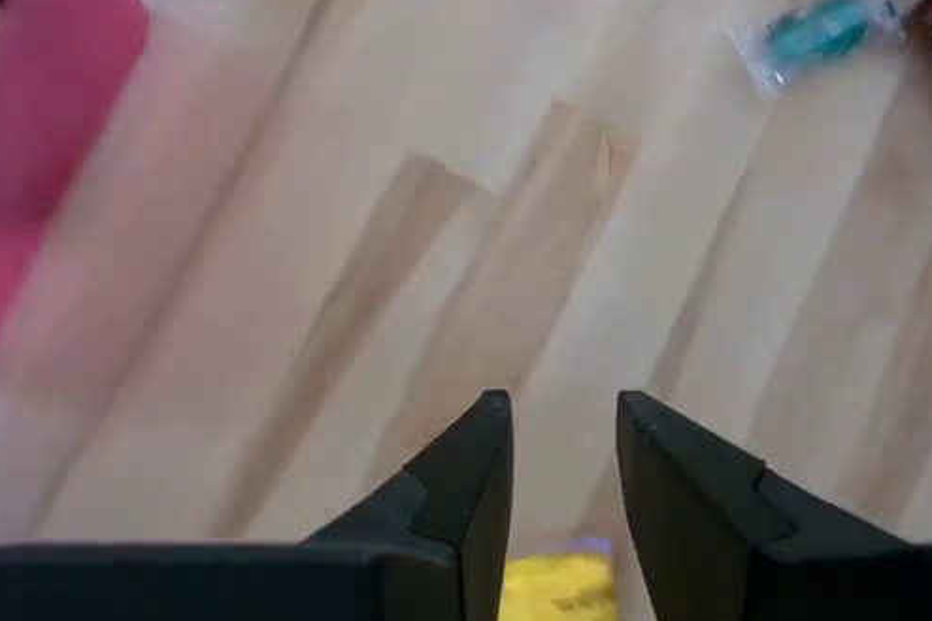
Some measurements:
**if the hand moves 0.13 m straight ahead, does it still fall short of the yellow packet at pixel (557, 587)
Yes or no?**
No.

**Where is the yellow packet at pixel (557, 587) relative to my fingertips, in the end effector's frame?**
0.007 m to the right / 0.121 m down / 0.083 m forward.

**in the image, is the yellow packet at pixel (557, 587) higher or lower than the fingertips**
Lower.

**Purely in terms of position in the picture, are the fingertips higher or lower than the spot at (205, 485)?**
Higher.

